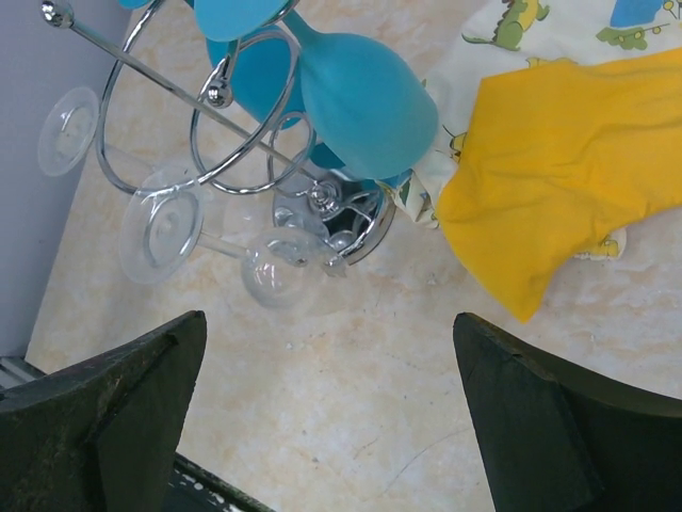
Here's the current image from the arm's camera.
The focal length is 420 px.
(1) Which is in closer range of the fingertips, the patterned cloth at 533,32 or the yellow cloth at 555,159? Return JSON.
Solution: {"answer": "yellow cloth"}
